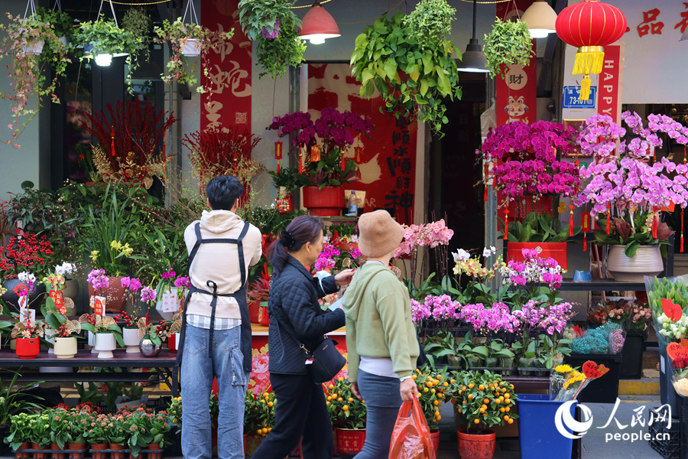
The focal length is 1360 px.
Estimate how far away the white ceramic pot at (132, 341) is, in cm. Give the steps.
Endpoints: (131, 328), (131, 352)
Physical size ≈ 16.2 cm
Apparent size = 352 - 328 = 24 px
Depth = focal length · physical size / apparent size = 1360 · 16.2 / 24 = 918.0 cm
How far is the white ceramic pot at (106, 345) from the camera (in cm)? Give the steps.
Endpoints: (105, 333), (105, 358)
Physical size ≈ 16.7 cm
Apparent size = 358 - 333 = 25 px
Depth = focal length · physical size / apparent size = 1360 · 16.7 / 25 = 908.5 cm
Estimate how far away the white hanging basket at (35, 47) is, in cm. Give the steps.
Endpoints: (24, 49), (44, 43)
Physical size ≈ 15.2 cm
Apparent size = √((44 - 24)² + (49 - 43)²) = 21 px
Depth = focal length · physical size / apparent size = 1360 · 15.2 / 21 = 984.4 cm
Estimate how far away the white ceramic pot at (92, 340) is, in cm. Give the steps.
Endpoints: (89, 331), (94, 353)
Physical size ≈ 15.8 cm
Apparent size = √((94 - 89)² + (353 - 331)²) = 23 px
Depth = focal length · physical size / apparent size = 1360 · 15.8 / 23 = 934.3 cm
